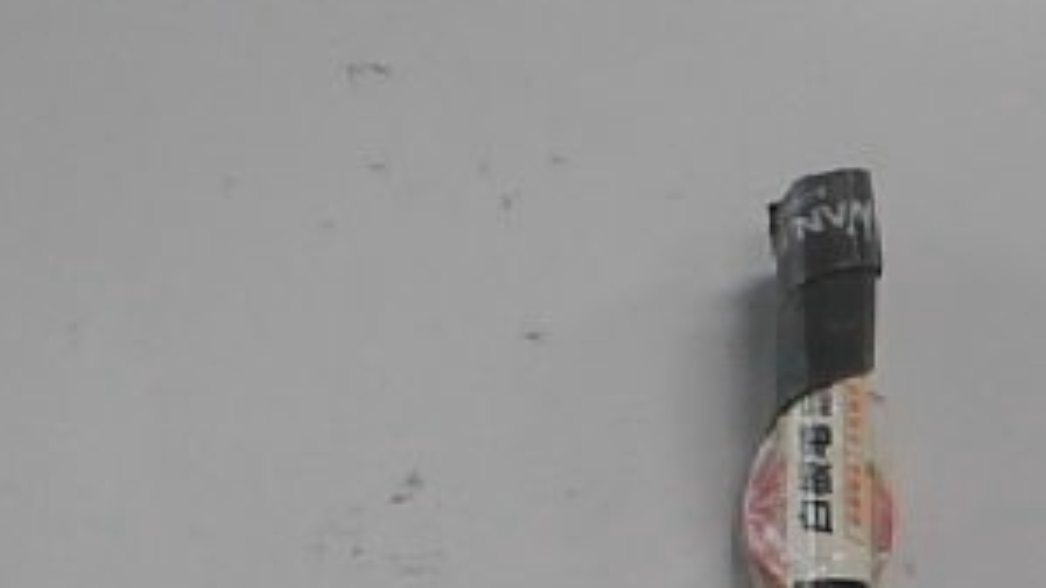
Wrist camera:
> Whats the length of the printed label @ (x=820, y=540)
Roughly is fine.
3 centimeters.
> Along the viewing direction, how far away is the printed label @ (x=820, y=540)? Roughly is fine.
31 centimeters.
